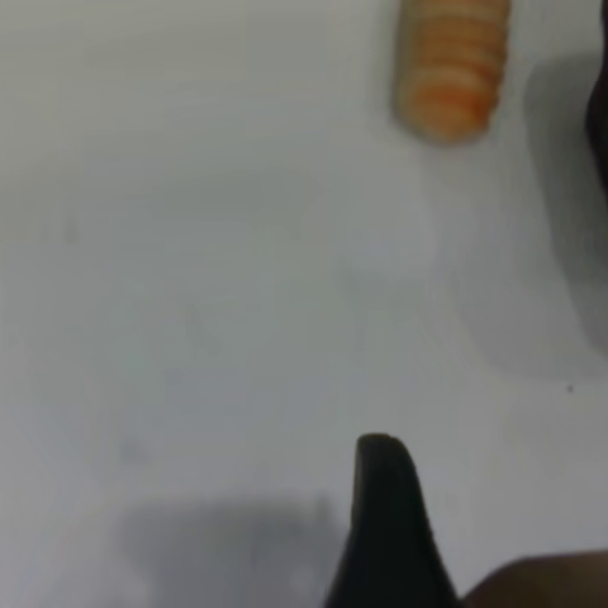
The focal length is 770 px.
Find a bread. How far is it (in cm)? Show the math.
Location: (452, 41)
Endpoints: (398, 67), (503, 73)
Apparent size = sqrt((503 - 398)^2 + (73 - 67)^2) = 105 px
Real size: about 5.9 cm
Depth = focal length * real size / apparent size = 770 * 5.9 / 105 = 43.3 cm
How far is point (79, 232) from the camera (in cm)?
46.2
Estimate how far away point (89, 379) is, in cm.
43.9
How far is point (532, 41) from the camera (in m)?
0.490
